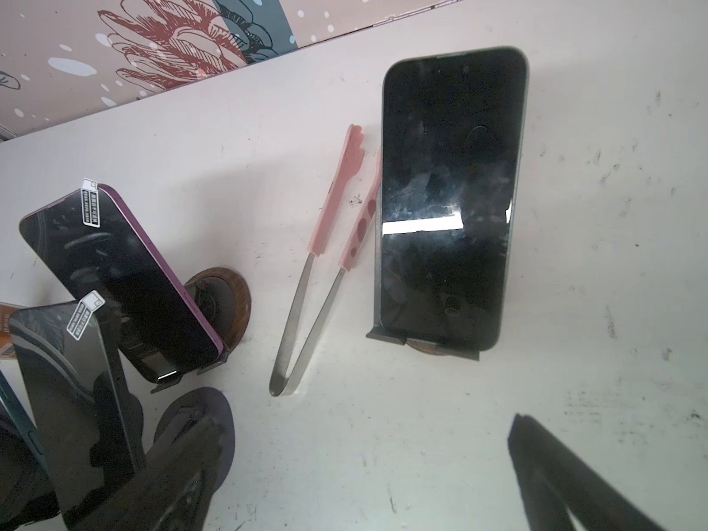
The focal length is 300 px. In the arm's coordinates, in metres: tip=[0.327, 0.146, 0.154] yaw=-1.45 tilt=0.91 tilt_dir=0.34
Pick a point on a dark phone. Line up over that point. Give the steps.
Dark phone: pixel (82, 402)
Spot straight below the gripper: (416, 413)
Error right in the picture: about -0.188 m
Error up in the picture: about 0.007 m
Picture right, in the arm's axes = (cos(yaw), sin(yaw)) = (cos(-1.45), sin(-1.45)) = (0.121, -0.993)
Picture up, in the arm's axes = (-sin(yaw), cos(yaw)) = (0.993, 0.121)
Move = error right * picture right + error up * picture up = -0.188 * (0.121, -0.993) + 0.007 * (0.993, 0.121) = (-0.016, 0.188) m
Target = tip + move = (0.327, 0.146) + (-0.016, 0.188) = (0.311, 0.334) m
Distance to move = sqrt((-0.016)^2 + 0.188^2) = 0.189 m
Lined up before moving (within 0.02 m)? 0.189 >= 0.02, so no
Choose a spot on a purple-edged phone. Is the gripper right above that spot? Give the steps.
Purple-edged phone: pixel (108, 259)
Spot straight below the gripper: (416, 413)
Error right in the picture: about -0.198 m
Error up in the picture: about 0.094 m
Picture right, in the arm's axes = (cos(yaw), sin(yaw)) = (cos(-1.45), sin(-1.45)) = (0.121, -0.993)
Picture up, in the arm's axes = (-sin(yaw), cos(yaw)) = (0.993, 0.121)
Move = error right * picture right + error up * picture up = -0.198 * (0.121, -0.993) + 0.094 * (0.993, 0.121) = (0.069, 0.208) m
Target = tip + move = (0.327, 0.146) + (0.069, 0.208) = (0.396, 0.354) m
Distance to move = sqrt(0.069^2 + 0.208^2) = 0.219 m
Lined up (within 0.02 m)? 0.219 >= 0.02, so no
